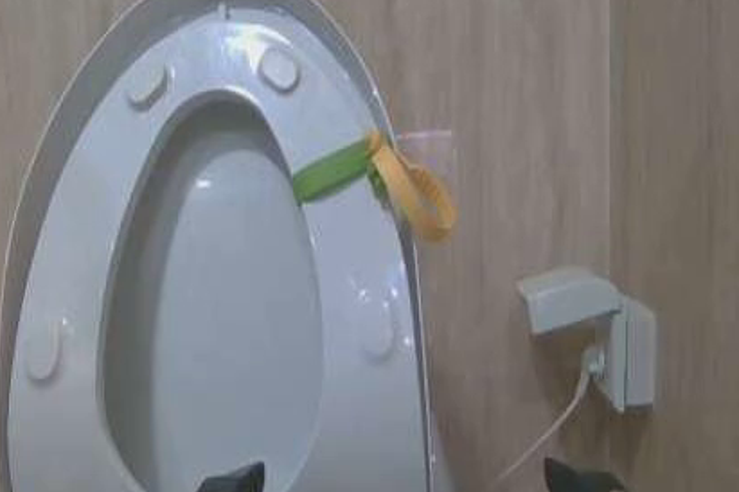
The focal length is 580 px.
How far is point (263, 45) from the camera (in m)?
0.56
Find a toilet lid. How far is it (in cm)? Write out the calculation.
Pixel: (202, 324)
Edges: (2, 299), (414, 265)
Span in the image = √((414 − 2)² + (299 − 265)²) = 413 px
Real span ≈ 36.8 cm
Distance from the camera = focal length × real span ÷ span in the image = 580 × 36.8 ÷ 413 = 51.7 cm
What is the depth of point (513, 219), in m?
0.81
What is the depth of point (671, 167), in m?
0.72
